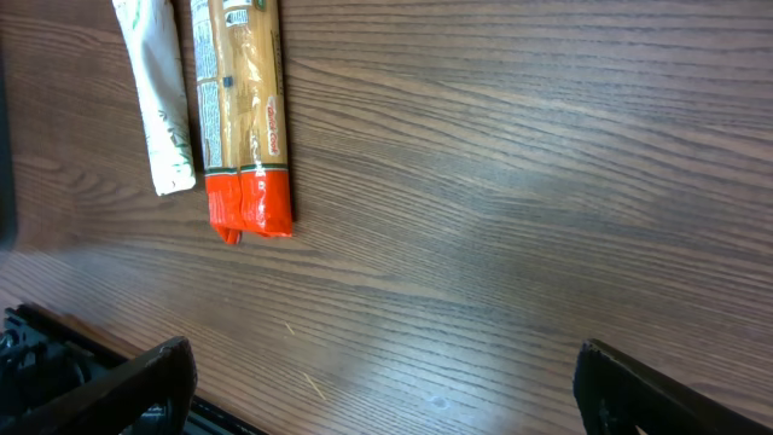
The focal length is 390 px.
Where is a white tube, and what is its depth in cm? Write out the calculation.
Pixel: (164, 67)
Opposite edges: (139, 97), (184, 87)
Apparent size = sqrt((184 - 139)**2 + (97 - 87)**2) = 46 px
True size ~ 4.1 cm
Depth = focal length * true size / apparent size = 390 * 4.1 / 46 = 34.8 cm
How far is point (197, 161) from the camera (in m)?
0.399
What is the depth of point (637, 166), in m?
0.267
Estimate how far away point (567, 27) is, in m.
0.274
